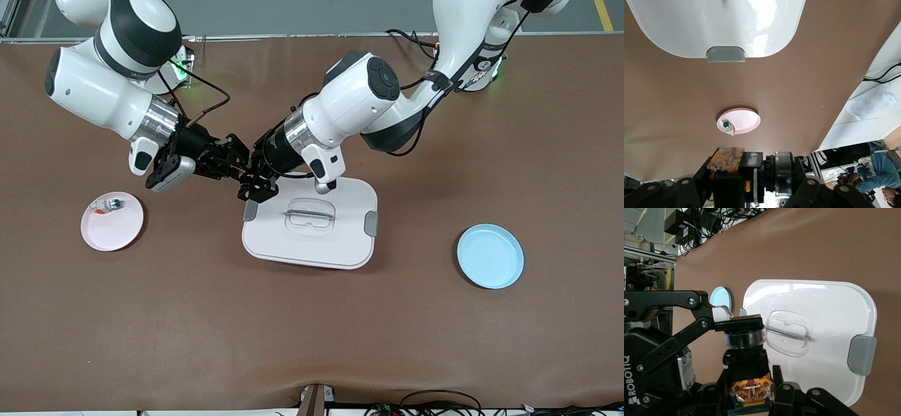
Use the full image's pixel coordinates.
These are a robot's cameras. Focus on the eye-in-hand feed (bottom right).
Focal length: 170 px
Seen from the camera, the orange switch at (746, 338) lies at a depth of 13.3 cm.
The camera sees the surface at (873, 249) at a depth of 40.2 cm.
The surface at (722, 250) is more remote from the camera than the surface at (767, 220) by 20.3 cm.
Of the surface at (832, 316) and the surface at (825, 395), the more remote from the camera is the surface at (832, 316).
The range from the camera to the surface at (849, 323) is 28.8 cm.
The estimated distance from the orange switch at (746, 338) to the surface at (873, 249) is 42.4 cm.
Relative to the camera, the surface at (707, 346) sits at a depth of 86.6 cm.
